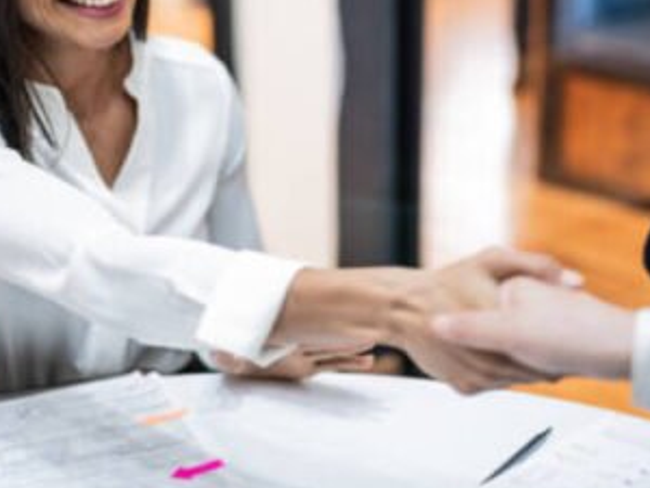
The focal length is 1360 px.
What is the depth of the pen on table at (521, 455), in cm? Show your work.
Edges: (486, 483), (552, 426)
True span ≈ 8.9 cm
Apparent span = √((552 - 486)² + (483 - 426)²) = 87 px
Depth = focal length × true span / apparent span = 1360 × 8.9 / 87 = 139.1 cm
